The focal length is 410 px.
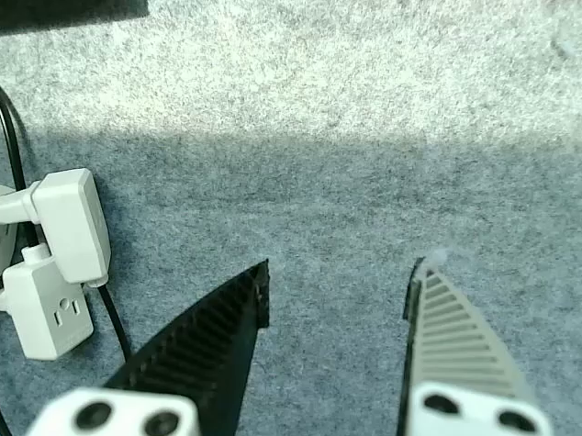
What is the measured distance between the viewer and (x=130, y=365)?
87 mm

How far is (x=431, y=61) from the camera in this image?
0.18 metres

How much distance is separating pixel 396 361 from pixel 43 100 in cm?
21.6

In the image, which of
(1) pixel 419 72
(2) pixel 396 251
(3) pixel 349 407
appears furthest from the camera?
(3) pixel 349 407

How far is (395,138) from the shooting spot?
0.614ft

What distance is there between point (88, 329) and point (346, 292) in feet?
0.45

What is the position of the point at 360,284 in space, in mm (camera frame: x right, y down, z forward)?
(35, 33, 207)

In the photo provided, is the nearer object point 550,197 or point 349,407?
point 550,197

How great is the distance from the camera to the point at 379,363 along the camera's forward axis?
0.22m

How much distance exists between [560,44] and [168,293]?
21.3 centimetres

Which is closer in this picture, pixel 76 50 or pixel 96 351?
pixel 76 50

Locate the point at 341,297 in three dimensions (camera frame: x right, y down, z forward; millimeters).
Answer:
(25, 41, 210)

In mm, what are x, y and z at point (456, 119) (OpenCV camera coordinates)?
(73, -43, 183)

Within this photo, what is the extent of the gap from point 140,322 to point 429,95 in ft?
0.60

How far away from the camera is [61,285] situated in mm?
205

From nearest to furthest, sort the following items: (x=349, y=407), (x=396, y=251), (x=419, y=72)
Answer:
1. (x=419, y=72)
2. (x=396, y=251)
3. (x=349, y=407)

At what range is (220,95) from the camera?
18.9 centimetres

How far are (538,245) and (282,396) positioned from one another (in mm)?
152

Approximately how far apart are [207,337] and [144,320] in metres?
0.14

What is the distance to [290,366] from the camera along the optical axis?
0.22 m

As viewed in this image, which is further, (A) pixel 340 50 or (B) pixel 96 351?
(B) pixel 96 351

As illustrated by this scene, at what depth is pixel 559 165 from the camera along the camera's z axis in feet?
0.61

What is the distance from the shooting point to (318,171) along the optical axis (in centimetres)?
19.4
